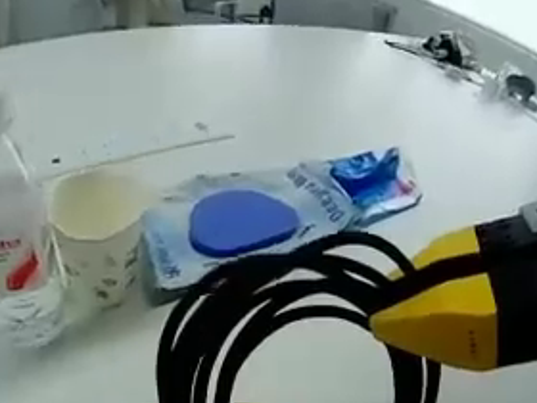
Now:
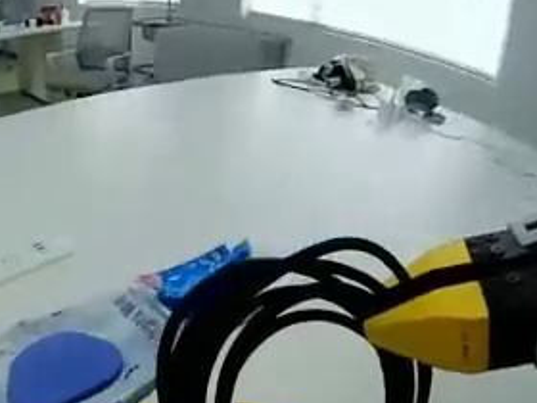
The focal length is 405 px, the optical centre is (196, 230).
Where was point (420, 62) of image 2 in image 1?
[519, 53]
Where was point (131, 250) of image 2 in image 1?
[288, 143]
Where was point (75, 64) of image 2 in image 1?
[180, 4]
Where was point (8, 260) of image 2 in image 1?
[170, 133]
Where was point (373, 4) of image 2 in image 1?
out of view
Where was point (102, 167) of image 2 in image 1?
[246, 78]
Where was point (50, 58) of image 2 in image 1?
out of view
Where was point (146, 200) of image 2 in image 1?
[294, 109]
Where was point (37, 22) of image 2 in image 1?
out of view
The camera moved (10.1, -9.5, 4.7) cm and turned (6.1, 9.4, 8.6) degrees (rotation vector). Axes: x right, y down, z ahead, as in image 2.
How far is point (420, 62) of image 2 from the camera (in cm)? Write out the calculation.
Match in image 1: (519, 53)
Lens distortion: too large to triangulate
Estimated depth ≈ 179.5 cm
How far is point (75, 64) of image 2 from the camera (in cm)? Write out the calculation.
Match in image 1: (180, 4)
Lens distortion: too large to triangulate
Estimated depth ≈ 284.6 cm
